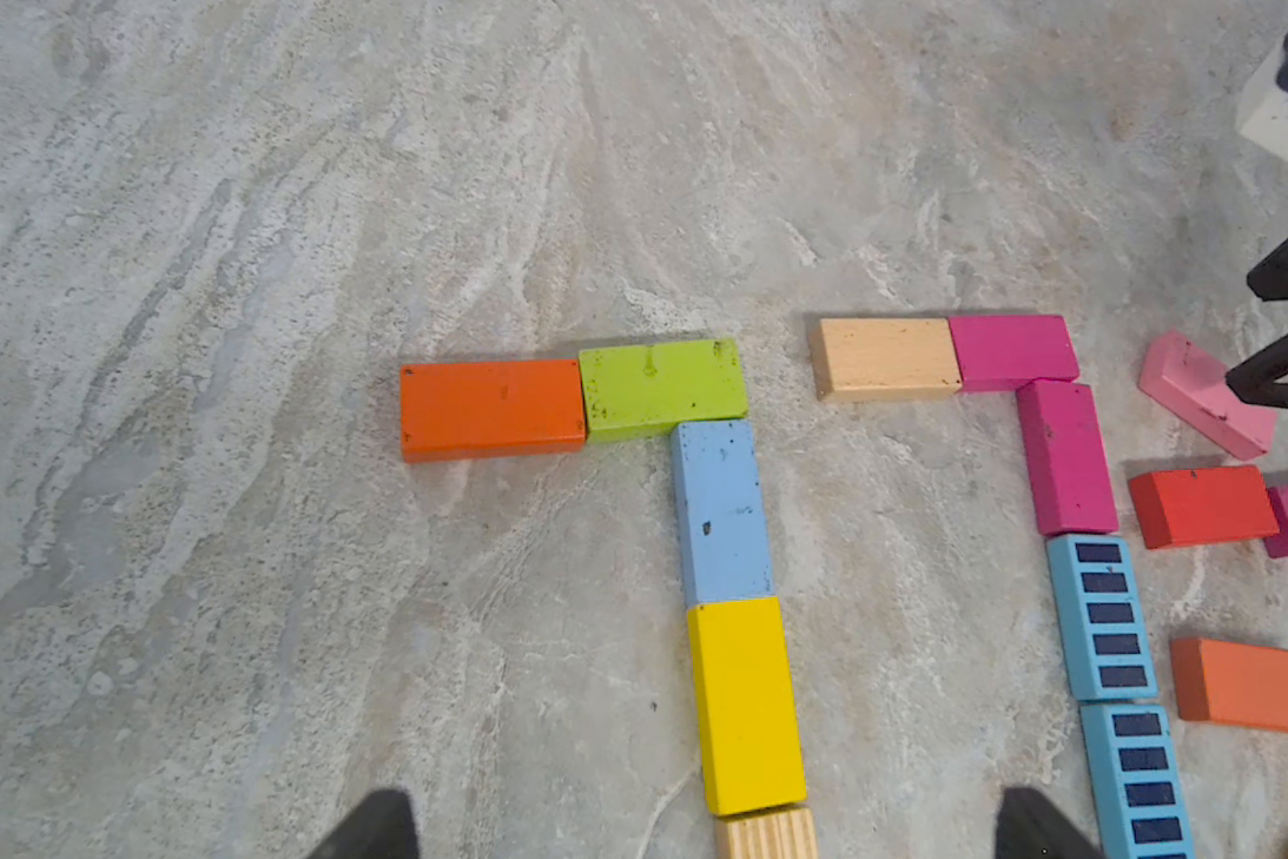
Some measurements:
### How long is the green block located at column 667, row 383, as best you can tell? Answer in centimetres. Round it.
6 cm

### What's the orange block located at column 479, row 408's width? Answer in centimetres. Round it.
3 cm

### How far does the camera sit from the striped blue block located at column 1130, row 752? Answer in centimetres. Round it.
29 cm

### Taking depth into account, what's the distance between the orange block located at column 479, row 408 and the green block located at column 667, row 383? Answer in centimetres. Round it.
7 cm

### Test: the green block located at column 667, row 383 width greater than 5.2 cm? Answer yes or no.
no

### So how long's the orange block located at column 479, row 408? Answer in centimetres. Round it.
6 cm

